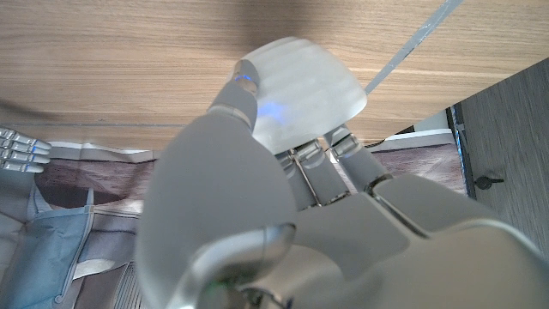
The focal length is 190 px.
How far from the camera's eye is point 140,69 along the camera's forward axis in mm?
299

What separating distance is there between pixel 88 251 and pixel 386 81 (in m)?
0.973

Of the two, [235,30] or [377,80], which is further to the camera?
[377,80]

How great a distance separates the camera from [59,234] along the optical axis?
61.1 centimetres

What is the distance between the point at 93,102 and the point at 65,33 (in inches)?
8.09

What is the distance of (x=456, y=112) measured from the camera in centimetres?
156.6

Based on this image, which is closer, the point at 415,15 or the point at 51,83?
the point at 415,15

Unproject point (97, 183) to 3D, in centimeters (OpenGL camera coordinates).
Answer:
(-63.5, -6.3, -67.9)

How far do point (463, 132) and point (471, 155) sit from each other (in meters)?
0.186

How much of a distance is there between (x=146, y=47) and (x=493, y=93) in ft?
6.694

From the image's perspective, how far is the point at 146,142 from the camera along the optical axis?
2.207 ft

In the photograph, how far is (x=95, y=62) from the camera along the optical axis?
282mm

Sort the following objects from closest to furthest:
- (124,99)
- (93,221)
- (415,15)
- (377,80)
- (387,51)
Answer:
(415,15)
(387,51)
(377,80)
(124,99)
(93,221)

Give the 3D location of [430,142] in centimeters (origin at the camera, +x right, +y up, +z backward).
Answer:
(58.6, 7.6, -72.0)

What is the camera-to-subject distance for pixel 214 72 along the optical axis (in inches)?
12.03

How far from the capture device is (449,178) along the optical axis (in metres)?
0.683

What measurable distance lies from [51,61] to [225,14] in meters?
0.284

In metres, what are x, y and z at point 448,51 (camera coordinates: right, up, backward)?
(0.240, 0.143, -0.264)

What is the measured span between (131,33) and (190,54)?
0.066m

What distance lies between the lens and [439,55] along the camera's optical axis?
10.66 inches

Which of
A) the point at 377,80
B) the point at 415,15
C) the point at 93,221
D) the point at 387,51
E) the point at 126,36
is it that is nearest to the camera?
the point at 415,15

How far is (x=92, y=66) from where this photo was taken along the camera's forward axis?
0.291 metres

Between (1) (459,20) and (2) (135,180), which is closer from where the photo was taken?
(1) (459,20)
